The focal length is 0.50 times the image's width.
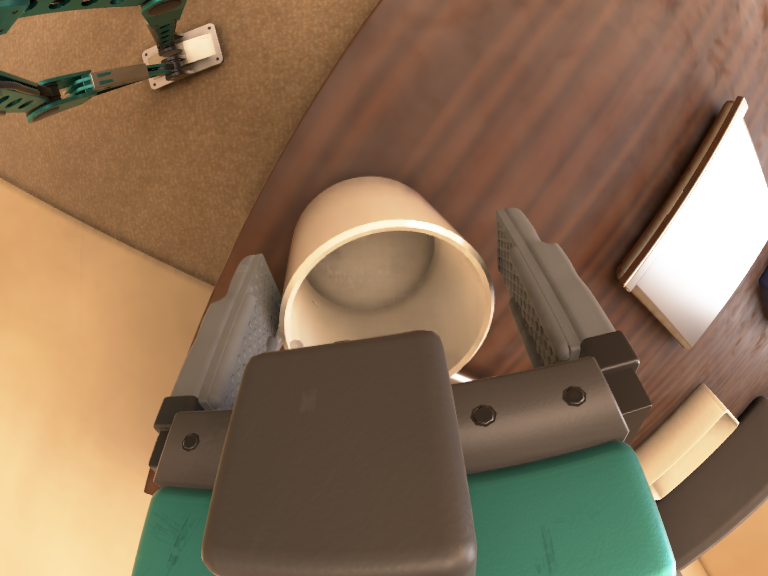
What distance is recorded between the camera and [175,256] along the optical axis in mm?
1051

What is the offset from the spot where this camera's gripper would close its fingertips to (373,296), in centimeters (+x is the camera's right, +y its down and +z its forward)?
(-0.5, 1.7, 7.0)

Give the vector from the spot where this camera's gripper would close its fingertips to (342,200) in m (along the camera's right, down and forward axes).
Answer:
(-0.017, -0.026, 0.005)

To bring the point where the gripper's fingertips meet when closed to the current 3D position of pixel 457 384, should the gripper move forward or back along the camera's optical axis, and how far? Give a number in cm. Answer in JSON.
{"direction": "back", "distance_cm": 8.5}

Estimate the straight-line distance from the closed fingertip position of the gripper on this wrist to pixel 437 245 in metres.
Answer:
0.063

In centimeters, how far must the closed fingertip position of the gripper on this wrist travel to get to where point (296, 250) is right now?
3.5

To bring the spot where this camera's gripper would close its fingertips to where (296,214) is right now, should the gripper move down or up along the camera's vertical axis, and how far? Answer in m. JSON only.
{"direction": "up", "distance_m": 0.028}

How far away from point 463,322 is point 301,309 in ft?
0.253

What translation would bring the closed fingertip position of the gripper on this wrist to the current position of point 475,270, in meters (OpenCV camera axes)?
(0.037, 0.005, -0.005)

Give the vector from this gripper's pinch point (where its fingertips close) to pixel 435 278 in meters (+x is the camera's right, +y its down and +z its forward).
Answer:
(0.029, 0.007, 0.057)

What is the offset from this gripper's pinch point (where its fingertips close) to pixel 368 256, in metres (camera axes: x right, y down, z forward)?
(-0.008, -0.006, 0.057)

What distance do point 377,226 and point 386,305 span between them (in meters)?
0.107

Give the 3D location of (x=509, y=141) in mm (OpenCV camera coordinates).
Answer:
(70, -82, 199)

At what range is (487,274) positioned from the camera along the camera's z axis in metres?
0.148

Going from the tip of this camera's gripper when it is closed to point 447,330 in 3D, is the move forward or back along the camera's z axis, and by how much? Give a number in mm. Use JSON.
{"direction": "forward", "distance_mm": 30}

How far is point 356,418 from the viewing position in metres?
0.046

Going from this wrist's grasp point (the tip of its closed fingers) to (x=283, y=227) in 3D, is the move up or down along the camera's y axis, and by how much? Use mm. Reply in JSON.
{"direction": "up", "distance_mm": 21}

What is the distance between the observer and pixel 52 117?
0.753 meters

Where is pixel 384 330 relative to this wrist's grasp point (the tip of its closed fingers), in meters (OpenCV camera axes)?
(0.001, 0.035, 0.056)

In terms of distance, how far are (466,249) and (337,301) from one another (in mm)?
105
